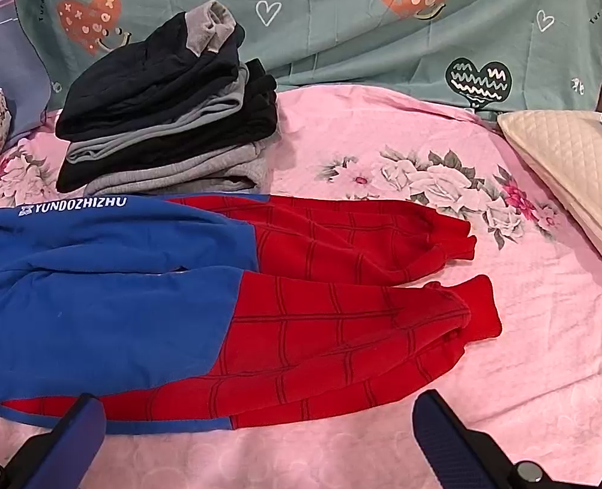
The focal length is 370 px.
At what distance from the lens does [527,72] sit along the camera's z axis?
61.5cm

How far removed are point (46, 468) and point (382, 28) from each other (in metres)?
0.702

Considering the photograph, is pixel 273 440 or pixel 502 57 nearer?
pixel 273 440

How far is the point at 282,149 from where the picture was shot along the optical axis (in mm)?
517

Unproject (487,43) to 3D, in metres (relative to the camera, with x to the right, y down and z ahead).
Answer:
(0.381, -0.412, 0.593)

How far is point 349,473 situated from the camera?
8.19 inches

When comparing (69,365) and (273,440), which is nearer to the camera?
(273,440)

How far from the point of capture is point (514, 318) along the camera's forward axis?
12.67 inches

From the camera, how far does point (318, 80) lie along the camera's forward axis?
0.628 metres

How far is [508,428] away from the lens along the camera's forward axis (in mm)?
230

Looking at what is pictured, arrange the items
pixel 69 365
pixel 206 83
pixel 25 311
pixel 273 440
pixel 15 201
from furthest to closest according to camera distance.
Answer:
1. pixel 15 201
2. pixel 206 83
3. pixel 25 311
4. pixel 69 365
5. pixel 273 440

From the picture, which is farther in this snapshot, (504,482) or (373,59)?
(373,59)

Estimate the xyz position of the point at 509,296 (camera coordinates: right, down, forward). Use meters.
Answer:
(0.224, 0.048, 0.346)

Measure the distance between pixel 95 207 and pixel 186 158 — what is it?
0.119 m

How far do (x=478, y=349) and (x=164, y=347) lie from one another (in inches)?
10.70

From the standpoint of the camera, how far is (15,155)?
53.8 cm

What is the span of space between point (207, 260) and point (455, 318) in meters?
0.229

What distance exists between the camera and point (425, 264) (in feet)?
1.116

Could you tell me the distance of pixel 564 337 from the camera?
30.6 centimetres

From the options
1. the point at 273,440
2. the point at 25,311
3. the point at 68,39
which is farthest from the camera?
the point at 68,39

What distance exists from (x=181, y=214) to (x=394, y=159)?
0.313m

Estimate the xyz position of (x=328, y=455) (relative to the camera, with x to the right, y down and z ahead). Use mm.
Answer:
(21, 140, 219)

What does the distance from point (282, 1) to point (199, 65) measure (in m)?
0.316
